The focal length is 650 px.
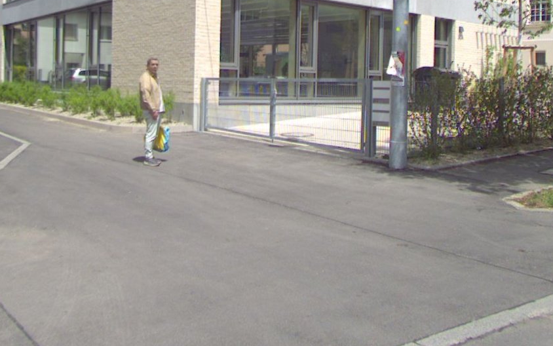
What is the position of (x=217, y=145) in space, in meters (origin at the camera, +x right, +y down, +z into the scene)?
(-1.17, -0.51, 12.73)

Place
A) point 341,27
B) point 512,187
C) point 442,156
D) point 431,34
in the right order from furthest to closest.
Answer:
point 341,27 > point 431,34 > point 442,156 > point 512,187

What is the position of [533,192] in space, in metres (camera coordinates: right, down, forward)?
(3.17, 0.21, 8.71)

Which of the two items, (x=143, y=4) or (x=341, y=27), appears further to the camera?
(x=341, y=27)

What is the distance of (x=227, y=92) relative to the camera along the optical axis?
49.1 feet

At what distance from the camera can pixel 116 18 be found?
1888cm

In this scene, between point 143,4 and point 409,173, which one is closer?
point 409,173

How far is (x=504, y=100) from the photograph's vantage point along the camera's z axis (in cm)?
1221

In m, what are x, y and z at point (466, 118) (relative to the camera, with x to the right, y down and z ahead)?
(3.23, -0.94, 11.66)

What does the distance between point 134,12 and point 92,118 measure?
141 inches

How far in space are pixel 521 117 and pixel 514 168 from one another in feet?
8.83

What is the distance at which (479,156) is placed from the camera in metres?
11.4

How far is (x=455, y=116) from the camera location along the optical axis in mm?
11082

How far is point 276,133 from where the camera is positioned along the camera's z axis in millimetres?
13732

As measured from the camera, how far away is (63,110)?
18.8 m

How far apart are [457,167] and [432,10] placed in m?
13.8

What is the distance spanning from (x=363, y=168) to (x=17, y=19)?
21836 mm

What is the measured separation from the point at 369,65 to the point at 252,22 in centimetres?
721

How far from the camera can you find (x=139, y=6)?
17727mm

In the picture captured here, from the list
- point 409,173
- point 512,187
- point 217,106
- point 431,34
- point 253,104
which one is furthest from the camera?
point 431,34

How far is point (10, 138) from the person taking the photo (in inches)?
532

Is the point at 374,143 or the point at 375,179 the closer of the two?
the point at 375,179

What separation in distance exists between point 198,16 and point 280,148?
472 centimetres
